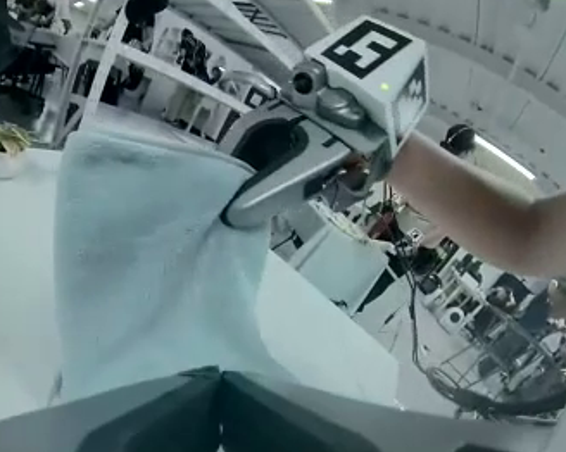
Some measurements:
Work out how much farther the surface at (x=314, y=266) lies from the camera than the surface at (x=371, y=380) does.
Roughly 137.3 cm.
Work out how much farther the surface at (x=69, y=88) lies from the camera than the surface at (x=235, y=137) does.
Roughly 92.7 cm.
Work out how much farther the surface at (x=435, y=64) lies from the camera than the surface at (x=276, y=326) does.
Roughly 270.6 cm.
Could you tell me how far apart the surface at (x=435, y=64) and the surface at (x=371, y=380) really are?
I'd say 401.7 cm.
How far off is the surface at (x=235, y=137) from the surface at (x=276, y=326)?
Best guess: 24.7 cm.
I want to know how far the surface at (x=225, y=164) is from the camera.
I'd say 16.8 cm.
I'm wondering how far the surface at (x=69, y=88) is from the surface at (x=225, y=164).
Roughly 173.5 cm in a straight line.
